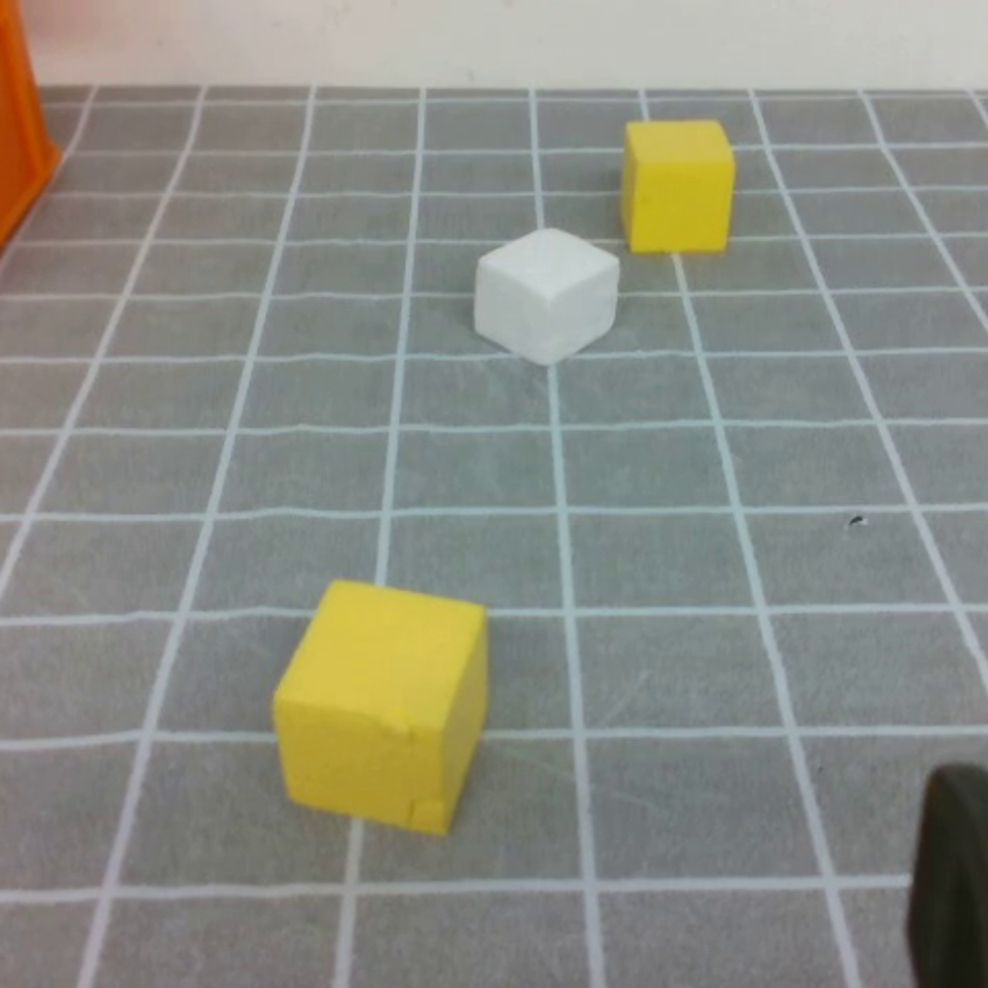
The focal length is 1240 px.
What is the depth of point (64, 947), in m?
0.240
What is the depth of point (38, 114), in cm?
47.1
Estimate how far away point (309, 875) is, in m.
0.251
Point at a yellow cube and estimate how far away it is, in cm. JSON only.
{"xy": [383, 702], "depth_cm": 24.1}
